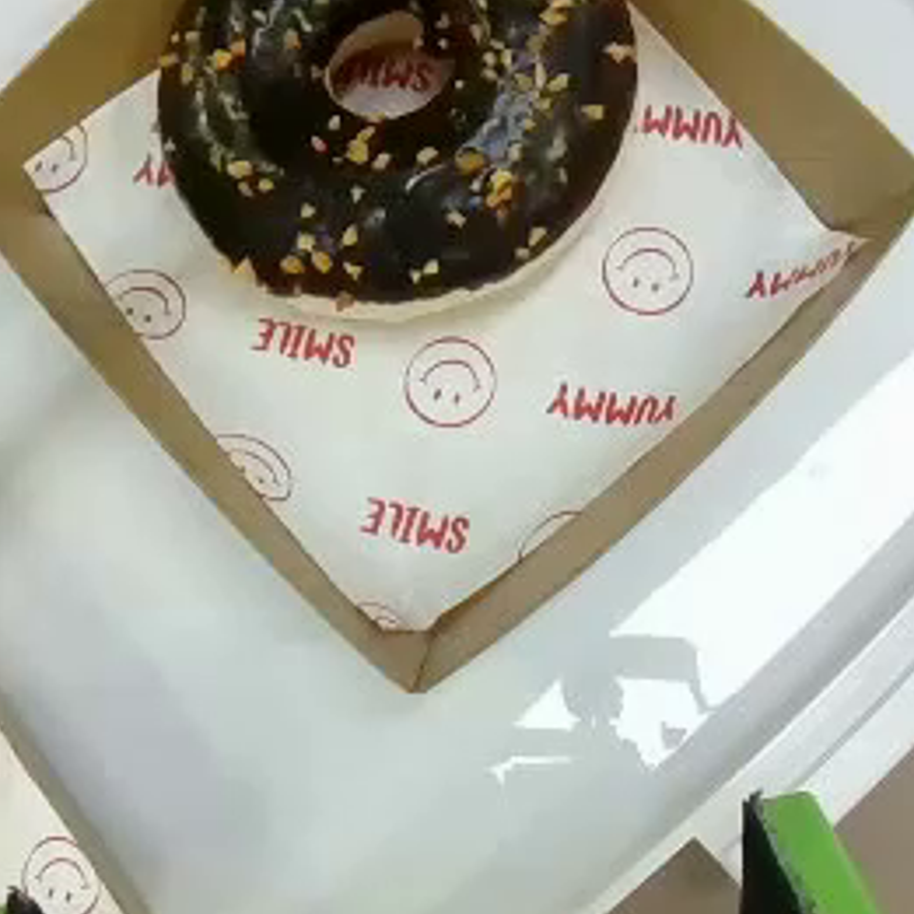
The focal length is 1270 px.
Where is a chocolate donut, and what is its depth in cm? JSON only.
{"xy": [330, 204], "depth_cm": 22.0}
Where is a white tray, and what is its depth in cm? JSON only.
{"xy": [362, 859], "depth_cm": 23.4}
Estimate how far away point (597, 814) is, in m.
0.222
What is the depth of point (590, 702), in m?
0.228
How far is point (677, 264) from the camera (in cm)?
23.2
